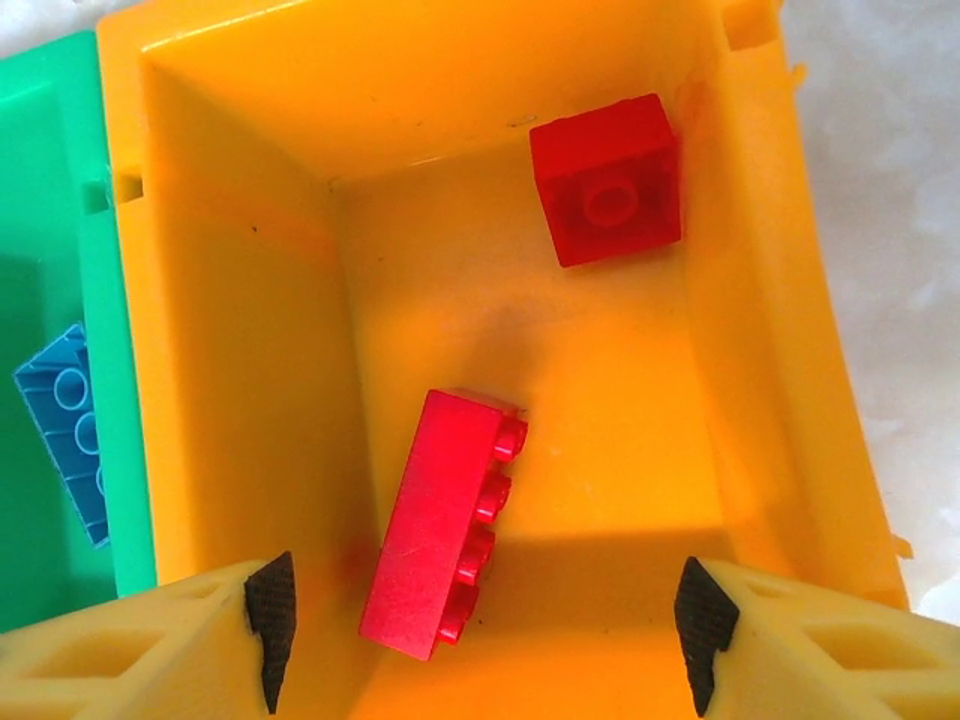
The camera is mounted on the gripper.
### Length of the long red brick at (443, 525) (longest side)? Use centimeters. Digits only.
6.5

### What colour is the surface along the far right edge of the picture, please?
White or pale grey

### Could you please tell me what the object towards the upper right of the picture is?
It is a short red toy building brick with its hollow underside showing.

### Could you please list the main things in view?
Two red bricks, a blue brick, an orange-yellow bin, a green bin, two gripper fingers

